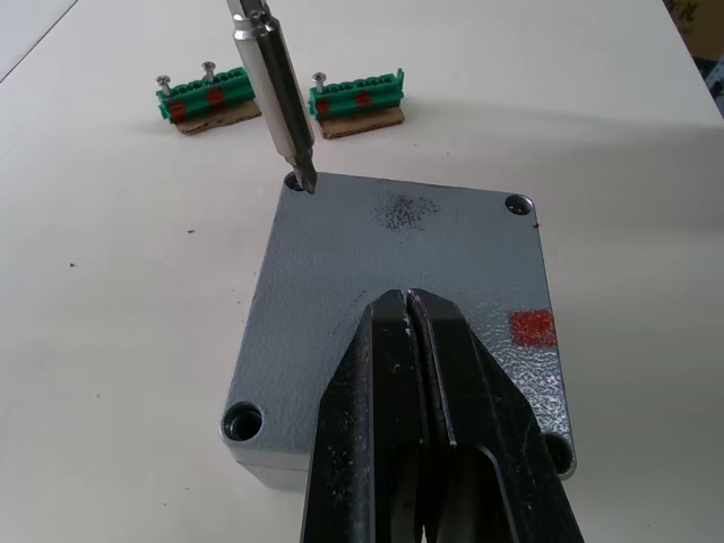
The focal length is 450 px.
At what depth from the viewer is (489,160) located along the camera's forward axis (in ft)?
0.717

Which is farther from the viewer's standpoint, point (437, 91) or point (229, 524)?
point (437, 91)

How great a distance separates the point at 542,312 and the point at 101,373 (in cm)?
14.3

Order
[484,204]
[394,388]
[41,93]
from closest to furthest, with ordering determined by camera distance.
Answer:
[394,388] < [484,204] < [41,93]

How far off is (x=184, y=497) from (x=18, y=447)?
2.24 inches

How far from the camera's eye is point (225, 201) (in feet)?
0.645

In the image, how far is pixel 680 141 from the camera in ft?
0.771

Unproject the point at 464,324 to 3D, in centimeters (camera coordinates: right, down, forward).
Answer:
(1.9, 1.0, 8.4)

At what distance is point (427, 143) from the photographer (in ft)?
0.732

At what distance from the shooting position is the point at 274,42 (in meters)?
0.087

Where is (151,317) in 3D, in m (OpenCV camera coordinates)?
(-0.079, 0.017, 0.164)

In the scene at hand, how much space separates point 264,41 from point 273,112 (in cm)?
2.4

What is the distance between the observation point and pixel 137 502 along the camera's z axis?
13.1 centimetres

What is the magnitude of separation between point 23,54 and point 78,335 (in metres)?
0.190

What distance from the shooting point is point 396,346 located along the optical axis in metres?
0.076

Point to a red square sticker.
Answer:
[533,328]

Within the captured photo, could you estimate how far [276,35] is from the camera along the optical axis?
86mm

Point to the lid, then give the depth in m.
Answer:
(390, 255), 0.117 m

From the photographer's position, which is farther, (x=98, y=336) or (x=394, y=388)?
(x=98, y=336)
